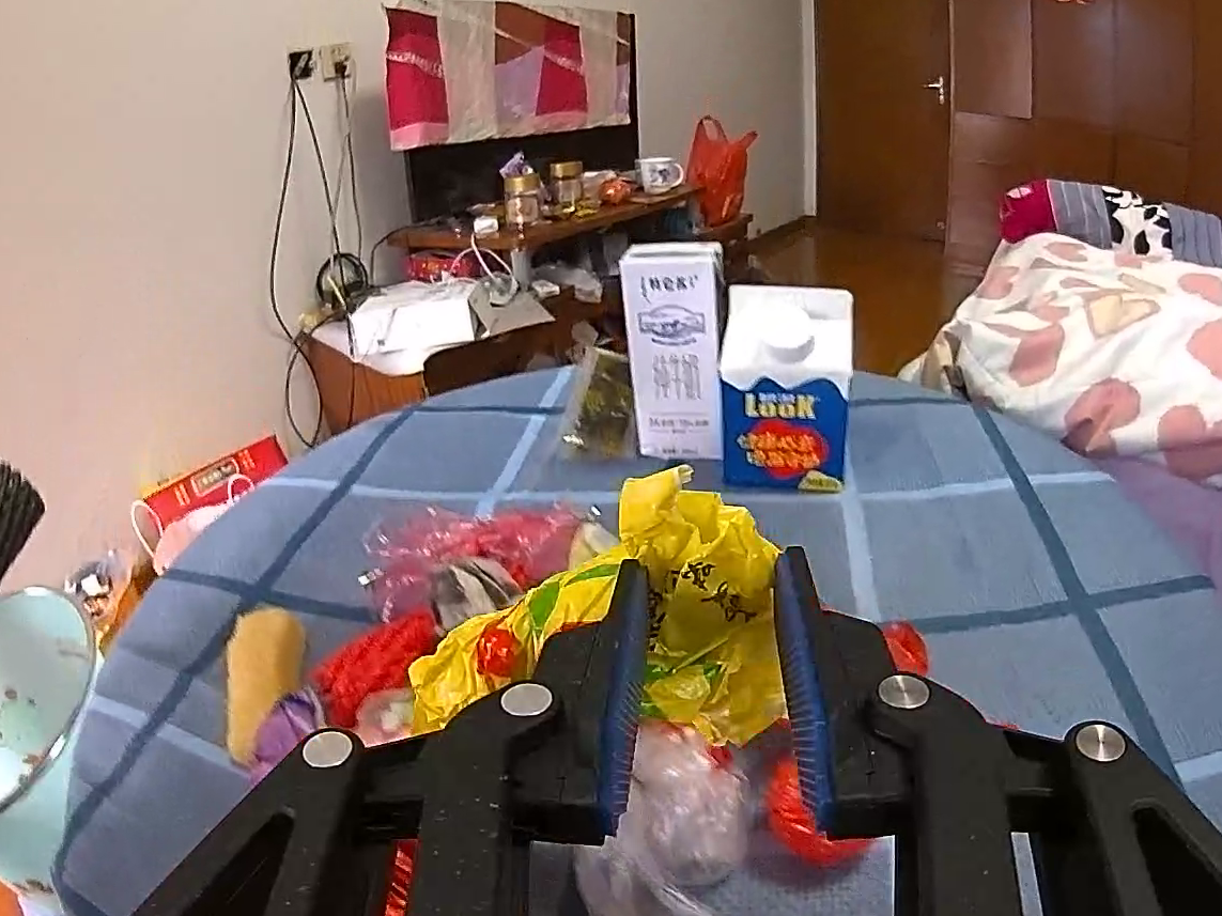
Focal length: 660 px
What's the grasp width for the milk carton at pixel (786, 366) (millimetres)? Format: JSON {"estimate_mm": 71}
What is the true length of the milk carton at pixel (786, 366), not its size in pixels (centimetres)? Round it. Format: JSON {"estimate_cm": 12}
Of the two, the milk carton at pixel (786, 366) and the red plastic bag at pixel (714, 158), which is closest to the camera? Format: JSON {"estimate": "milk carton"}
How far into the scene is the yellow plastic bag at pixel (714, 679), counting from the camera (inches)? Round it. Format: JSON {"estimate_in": 5}
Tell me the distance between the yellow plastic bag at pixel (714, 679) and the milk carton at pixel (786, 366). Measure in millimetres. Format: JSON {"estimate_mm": 257}
